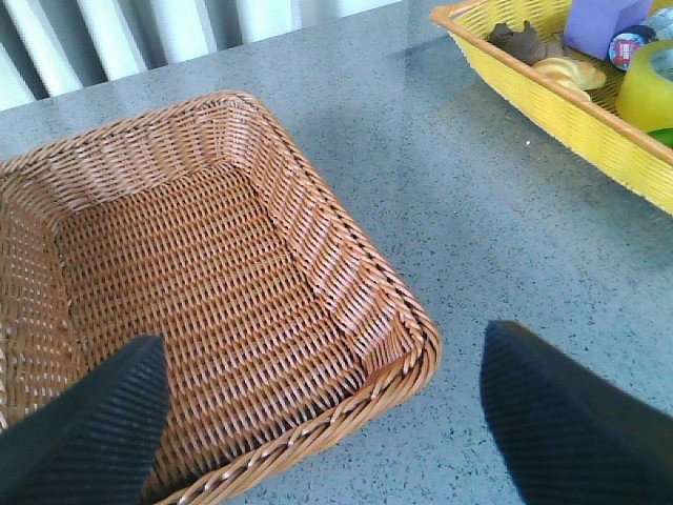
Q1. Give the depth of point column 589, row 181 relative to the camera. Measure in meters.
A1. Estimated at 0.46 meters.

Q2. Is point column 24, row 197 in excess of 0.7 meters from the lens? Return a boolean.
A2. False

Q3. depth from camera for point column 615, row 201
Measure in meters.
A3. 0.44 meters, roughly.

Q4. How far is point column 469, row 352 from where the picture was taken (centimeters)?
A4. Roughly 36 centimeters.

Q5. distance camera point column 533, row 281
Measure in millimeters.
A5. About 394 millimeters from the camera.

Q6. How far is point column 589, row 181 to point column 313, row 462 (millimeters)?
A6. About 336 millimeters, straight-line.

